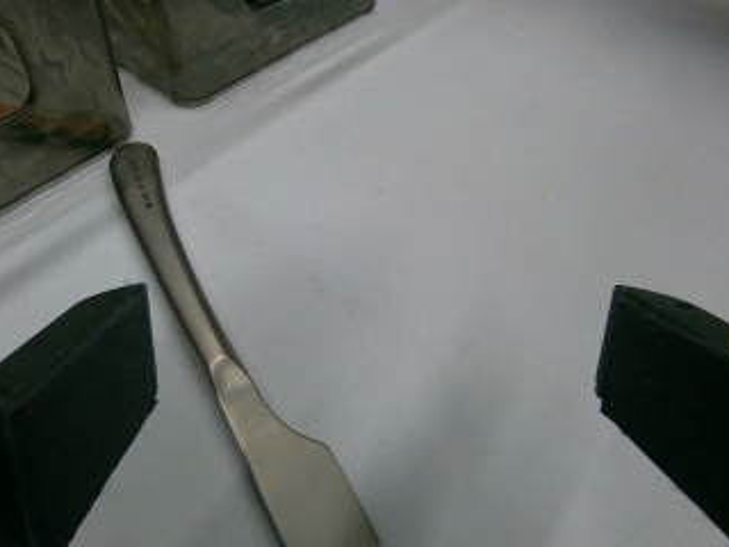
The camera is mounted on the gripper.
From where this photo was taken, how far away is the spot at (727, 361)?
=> 6.8cm
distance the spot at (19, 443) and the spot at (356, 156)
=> 17.6cm
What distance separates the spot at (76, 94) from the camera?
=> 16.6cm
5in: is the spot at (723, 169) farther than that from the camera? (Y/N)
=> Y
